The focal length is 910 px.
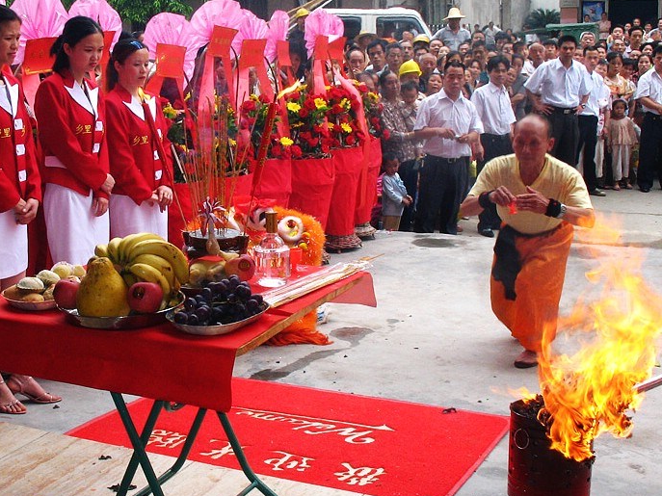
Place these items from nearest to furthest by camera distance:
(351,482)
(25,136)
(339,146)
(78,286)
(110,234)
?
(78,286), (351,482), (25,136), (110,234), (339,146)

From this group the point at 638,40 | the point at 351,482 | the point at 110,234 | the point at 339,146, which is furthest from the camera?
the point at 638,40

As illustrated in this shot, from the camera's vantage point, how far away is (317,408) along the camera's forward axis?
13.2 ft

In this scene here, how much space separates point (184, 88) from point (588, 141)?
4984 millimetres

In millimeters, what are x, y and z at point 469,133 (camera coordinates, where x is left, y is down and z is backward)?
(-1186, -980, -7793)

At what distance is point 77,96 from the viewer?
413cm

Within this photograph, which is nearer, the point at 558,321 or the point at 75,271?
the point at 75,271

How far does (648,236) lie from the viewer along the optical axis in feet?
25.9

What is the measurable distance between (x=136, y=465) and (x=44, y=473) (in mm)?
534

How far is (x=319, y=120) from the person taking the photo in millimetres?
6586

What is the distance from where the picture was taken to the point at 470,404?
407 cm

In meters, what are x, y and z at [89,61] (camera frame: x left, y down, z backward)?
(1.07, -0.83, -4.04)

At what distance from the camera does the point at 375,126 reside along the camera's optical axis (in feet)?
24.5

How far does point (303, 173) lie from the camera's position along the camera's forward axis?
6562mm

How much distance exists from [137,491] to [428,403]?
1.53 meters

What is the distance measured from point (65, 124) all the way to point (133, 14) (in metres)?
10.2

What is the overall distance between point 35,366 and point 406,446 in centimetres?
156

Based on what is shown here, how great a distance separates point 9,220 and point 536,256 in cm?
250

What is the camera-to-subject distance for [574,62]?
347 inches

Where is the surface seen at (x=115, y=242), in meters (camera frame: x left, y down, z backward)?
(0.63, -0.02, -2.68)

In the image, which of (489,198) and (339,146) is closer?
(489,198)

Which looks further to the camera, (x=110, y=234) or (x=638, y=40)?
(x=638, y=40)

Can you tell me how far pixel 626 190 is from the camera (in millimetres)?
10308
